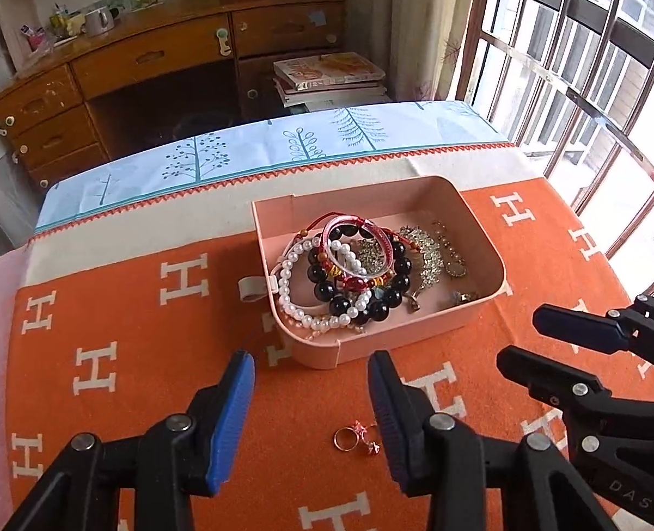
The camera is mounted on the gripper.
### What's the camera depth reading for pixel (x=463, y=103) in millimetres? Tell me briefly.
The depth of pixel (x=463, y=103) is 471 millimetres.

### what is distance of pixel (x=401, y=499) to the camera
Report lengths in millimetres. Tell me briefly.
Seen from the camera, pixel (x=401, y=499) lies at a depth of 179 millimetres.

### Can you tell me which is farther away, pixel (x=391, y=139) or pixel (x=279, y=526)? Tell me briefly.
Comparing pixel (x=279, y=526) and pixel (x=391, y=139), the more distant object is pixel (x=391, y=139).

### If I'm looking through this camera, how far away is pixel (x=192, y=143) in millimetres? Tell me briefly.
Along the camera's viewing axis, pixel (x=192, y=143) is 389 millimetres out.

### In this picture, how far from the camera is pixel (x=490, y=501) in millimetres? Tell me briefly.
From the viewpoint of this photo, pixel (x=490, y=501) is 172 millimetres away.

